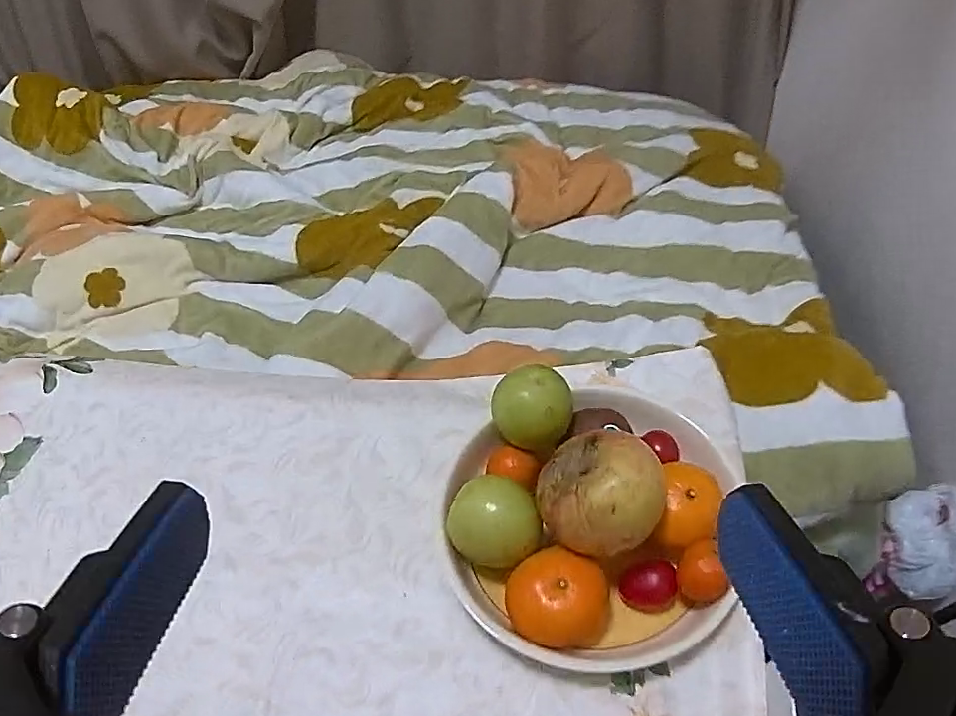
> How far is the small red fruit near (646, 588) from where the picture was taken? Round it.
around 13 inches
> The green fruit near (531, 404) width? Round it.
around 2 inches
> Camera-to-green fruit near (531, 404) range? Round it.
around 14 inches
